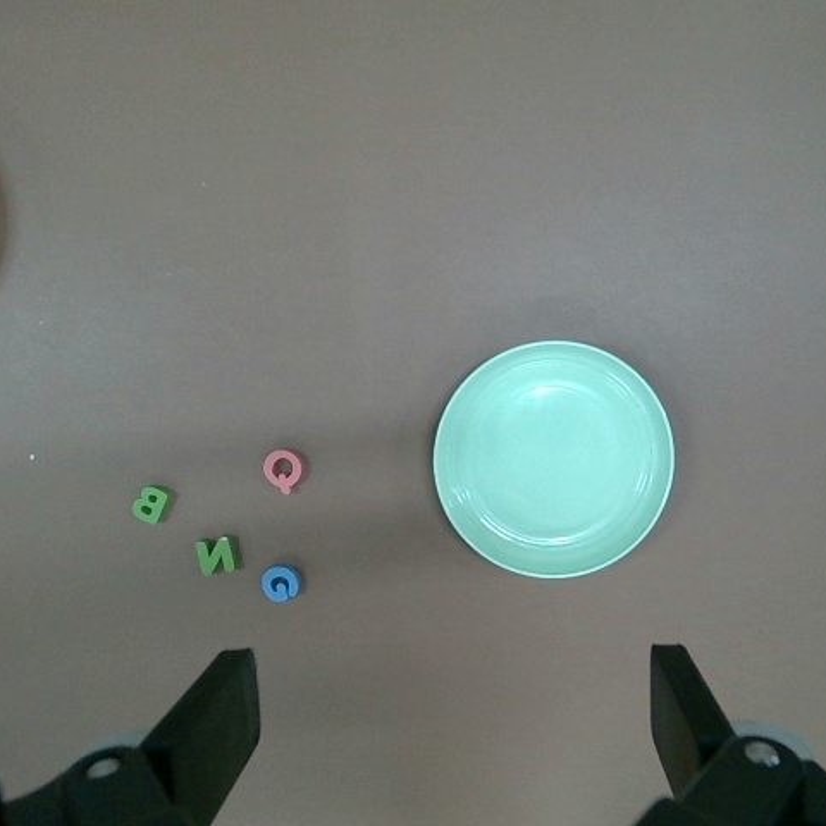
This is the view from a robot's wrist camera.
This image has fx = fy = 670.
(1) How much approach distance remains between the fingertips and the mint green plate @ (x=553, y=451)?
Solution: About 40.7 cm.
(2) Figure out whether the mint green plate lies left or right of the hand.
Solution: Right.
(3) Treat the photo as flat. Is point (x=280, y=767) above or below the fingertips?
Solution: Below.
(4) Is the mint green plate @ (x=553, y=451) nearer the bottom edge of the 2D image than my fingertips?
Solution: No.
